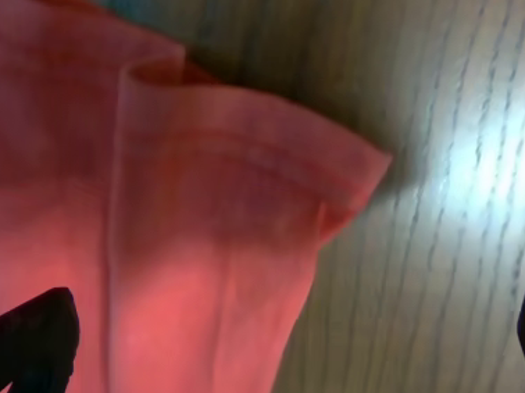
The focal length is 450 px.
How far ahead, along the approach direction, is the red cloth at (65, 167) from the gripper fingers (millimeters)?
46 mm
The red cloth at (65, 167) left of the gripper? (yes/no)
yes
